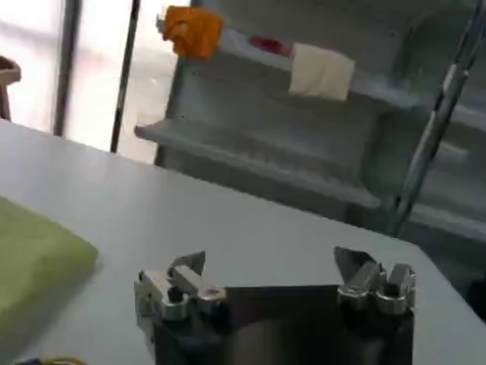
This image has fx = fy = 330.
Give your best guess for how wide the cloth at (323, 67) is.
Approximately 19.3 centimeters
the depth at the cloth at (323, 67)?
Approximately 106.4 centimeters
